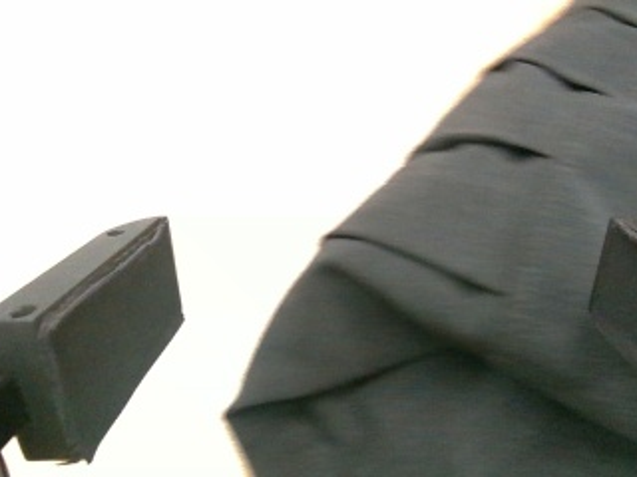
pixel (176, 142) observed depth: 9 inches.
camera range to pixel (281, 110): 9 inches.
closest between pixel (102, 70) and pixel (307, 179): Pixel (307, 179).
